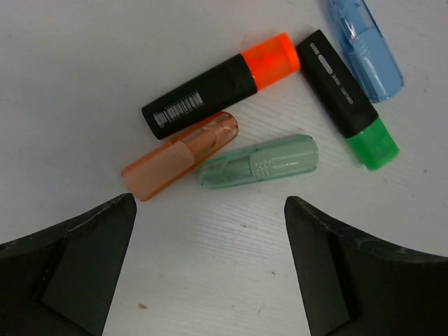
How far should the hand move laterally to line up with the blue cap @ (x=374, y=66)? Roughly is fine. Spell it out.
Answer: right: one hundred nine millimetres
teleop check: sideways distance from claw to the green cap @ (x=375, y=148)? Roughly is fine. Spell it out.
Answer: right: one hundred fifteen millimetres
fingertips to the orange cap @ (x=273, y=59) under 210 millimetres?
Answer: yes
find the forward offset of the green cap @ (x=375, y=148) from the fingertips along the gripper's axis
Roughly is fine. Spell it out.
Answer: fifty-two millimetres
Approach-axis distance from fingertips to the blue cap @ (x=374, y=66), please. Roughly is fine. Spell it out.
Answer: eighty-eight millimetres
